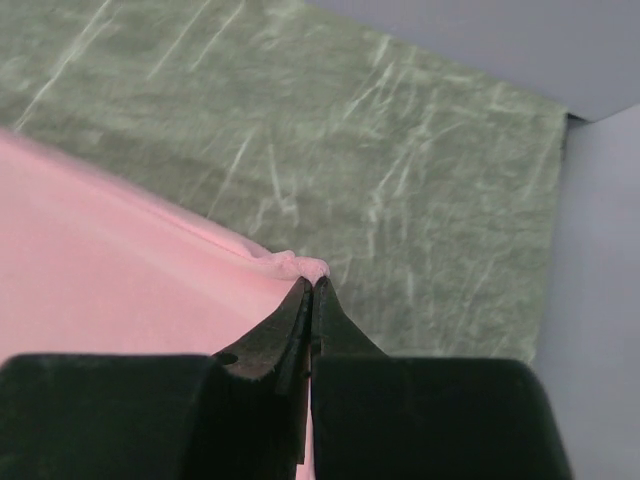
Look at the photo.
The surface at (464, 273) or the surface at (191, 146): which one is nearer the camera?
The surface at (191, 146)

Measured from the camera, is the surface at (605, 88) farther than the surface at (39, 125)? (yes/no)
Yes

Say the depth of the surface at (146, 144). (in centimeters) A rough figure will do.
23 centimetres

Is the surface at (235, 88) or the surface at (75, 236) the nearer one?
The surface at (75, 236)

